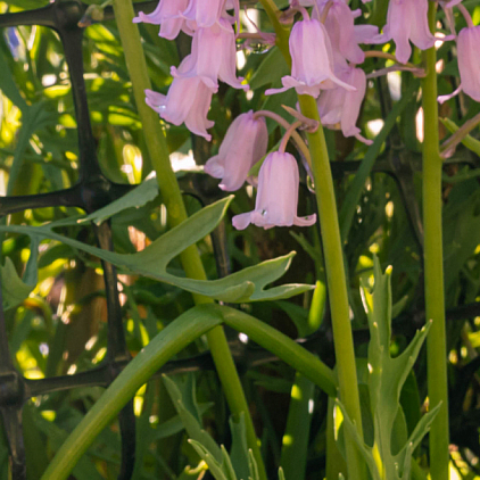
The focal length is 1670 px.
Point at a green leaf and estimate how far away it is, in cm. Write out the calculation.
Position in the image: (173, 249)
Edges: (2, 226), (305, 284)
Size in the image = sqrt((305 - 2)^2 + (284 - 226)^2) = 309 px
Real size ≈ 7.4 cm
Depth = focal length * real size / size in the image = 1670 * 7.4 / 309 = 40.0 cm
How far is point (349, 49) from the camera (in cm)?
39.5
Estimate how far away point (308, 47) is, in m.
0.370
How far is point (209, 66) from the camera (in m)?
0.374
